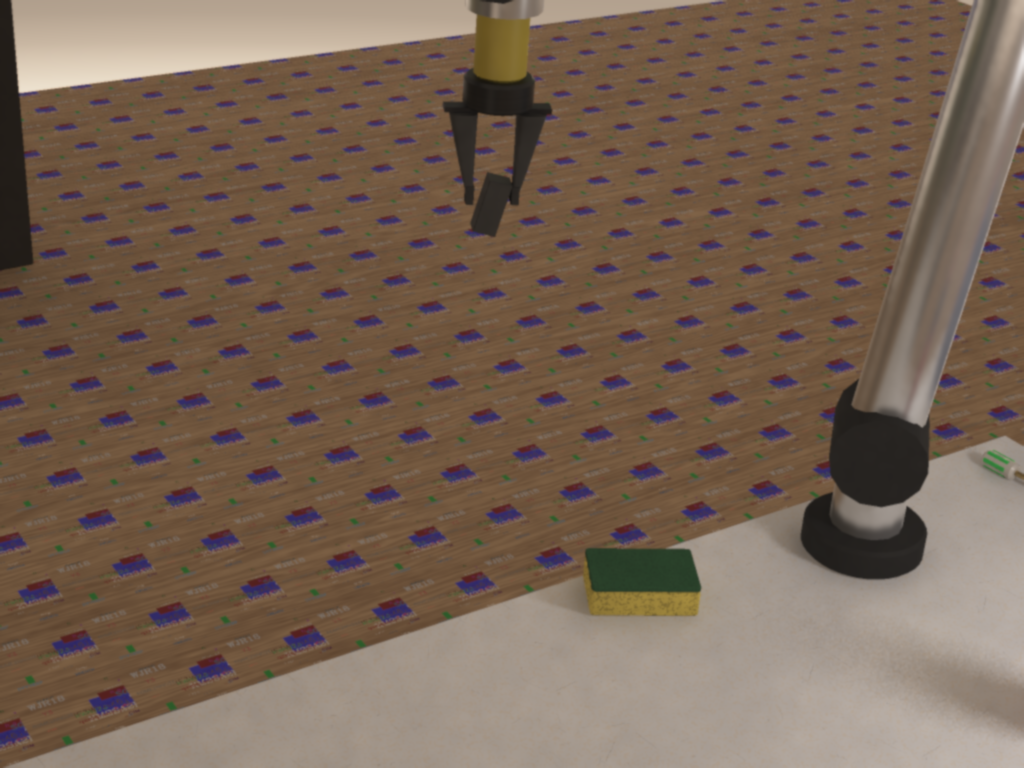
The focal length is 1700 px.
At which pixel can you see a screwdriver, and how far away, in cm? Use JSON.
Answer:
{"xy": [1001, 465], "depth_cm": 203.4}

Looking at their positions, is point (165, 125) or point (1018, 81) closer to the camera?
point (1018, 81)

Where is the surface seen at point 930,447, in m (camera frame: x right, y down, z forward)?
(0.951, 0.144, 3.870)

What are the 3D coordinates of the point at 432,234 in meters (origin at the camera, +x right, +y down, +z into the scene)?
(-0.224, -0.421, 4.796)

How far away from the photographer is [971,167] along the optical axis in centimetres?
163.1

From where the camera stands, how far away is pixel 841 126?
19.077 feet

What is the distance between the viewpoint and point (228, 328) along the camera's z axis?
4207 millimetres

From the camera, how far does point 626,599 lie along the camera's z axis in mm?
1738

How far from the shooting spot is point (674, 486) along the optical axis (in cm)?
365.8

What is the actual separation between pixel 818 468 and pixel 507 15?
7.438ft

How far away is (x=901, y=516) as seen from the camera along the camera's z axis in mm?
1841

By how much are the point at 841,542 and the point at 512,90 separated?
59.6cm

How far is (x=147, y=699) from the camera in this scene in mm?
2935

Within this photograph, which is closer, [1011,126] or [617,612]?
[1011,126]

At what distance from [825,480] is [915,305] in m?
2.047

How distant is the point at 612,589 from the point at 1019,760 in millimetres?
422

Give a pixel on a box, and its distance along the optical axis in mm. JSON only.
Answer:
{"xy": [491, 204], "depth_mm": 1791}

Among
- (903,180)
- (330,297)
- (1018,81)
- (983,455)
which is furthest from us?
(903,180)

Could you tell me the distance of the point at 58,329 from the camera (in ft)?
13.622
